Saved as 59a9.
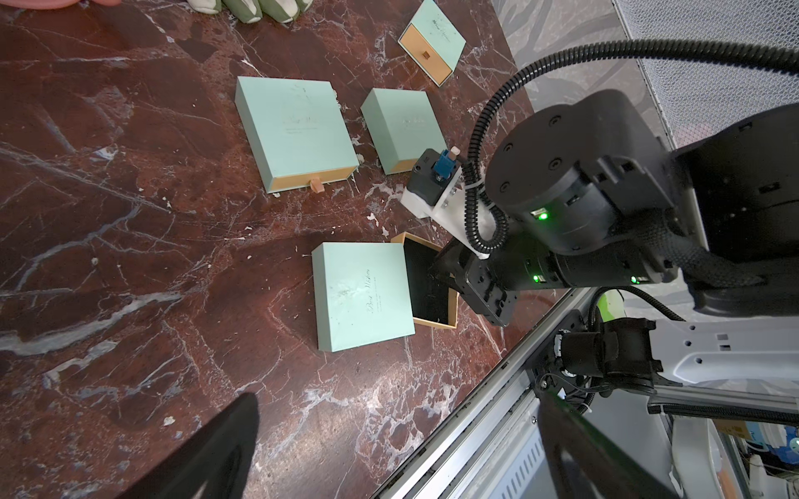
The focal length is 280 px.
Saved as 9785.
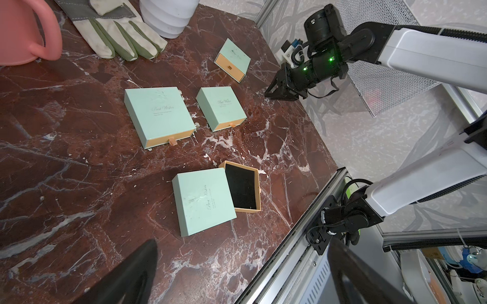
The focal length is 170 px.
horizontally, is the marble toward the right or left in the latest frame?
left
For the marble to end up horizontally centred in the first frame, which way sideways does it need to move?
right
